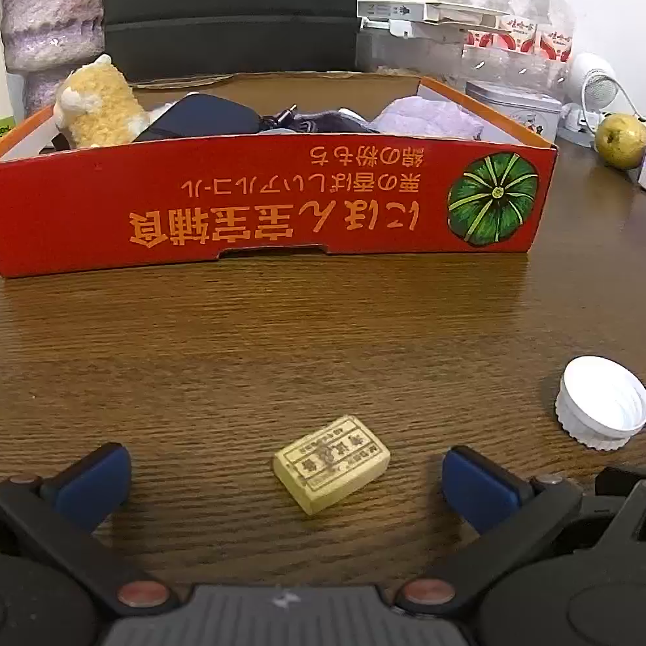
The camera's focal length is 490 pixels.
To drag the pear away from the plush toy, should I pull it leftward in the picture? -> no
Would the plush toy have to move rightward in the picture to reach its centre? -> yes
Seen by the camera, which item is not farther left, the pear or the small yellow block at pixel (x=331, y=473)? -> the pear
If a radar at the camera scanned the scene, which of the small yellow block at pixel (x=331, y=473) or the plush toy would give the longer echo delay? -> the plush toy
